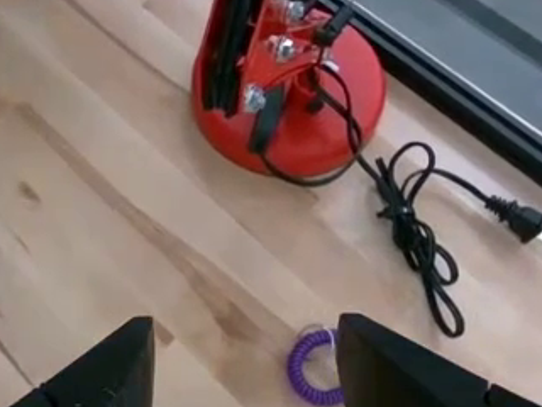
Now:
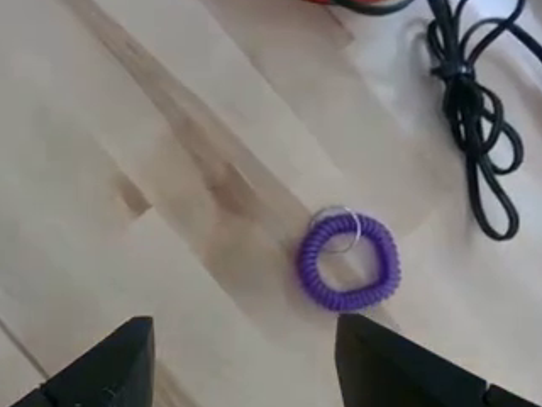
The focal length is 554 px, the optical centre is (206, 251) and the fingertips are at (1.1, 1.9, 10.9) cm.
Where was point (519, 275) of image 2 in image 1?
[483, 363]
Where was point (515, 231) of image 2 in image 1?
[463, 328]
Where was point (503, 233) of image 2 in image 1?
[454, 330]
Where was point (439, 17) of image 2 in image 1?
[377, 176]
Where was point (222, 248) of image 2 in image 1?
[230, 365]
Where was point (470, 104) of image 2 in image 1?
[413, 235]
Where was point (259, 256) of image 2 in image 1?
[259, 369]
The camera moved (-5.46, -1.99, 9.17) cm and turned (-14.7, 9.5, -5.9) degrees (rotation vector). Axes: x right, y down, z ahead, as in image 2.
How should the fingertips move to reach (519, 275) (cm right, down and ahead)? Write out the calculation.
Same point in image 1: (483, 363)
Lens distortion: small
With the camera's turn undone = (483, 363) rotated by (14.7, -9.5, 5.9) degrees = (366, 238)
Shift in x = 366 - 519 = -153 px
Pixels from centre = 366 - 206 = 160 px
Depth = (focal length * move right - pixels from centre * move ahead) / shift = (554 * (-5.46) - 160 * 9.17) / (-153) = (-3024.84 - 1467.2) / (-153) = -4492.04 / (-153) = 29.4 cm
Right of the camera = (x - centre x) * depth / focal length = (519 - 206) * 29.4 / 554 = 16.6 cm
Down from the camera = (y - centre y) * depth / focal length = (275 - 251) * 29.4 / 554 = 1.3 cm
From the fingertips = (right, down, depth) - fingertips = (16.6, 1.3, 29.4) - (1.1, 1.9, 10.9) = (15.5, -0.6, 18.5) cm
Between the fingers? no
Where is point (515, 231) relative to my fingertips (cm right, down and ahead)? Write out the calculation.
Same point in image 1: (463, 328)
Lens distortion: small
With the camera's turn undone = (463, 328) rotated by (14.7, -9.5, 5.9) degrees = (355, 205)
Shift in x = 355 - 515 = -160 px
Pixels from centre = 355 - 206 = 149 px
Depth = (focal length * move right - pixels from centre * move ahead) / shift = (554 * (-5.46) - 149 * 9.17) / (-160) = (-3024.84 - 1366.33) / (-160) = -4391.17 / (-160) = 27.4 cm
Right of the camera = (x - centre x) * depth / focal length = (515 - 206) * 27.4 / 554 = 15.3 cm
Down from the camera = (y - centre y) * depth / focal length = (231 - 251) * 27.4 / 554 = -1.0 cm
From the fingertips = (right, down, depth) - fingertips = (15.3, -1.0, 27.4) - (1.1, 1.9, 10.9) = (14.2, -2.9, 16.5) cm
Between the fingers? no
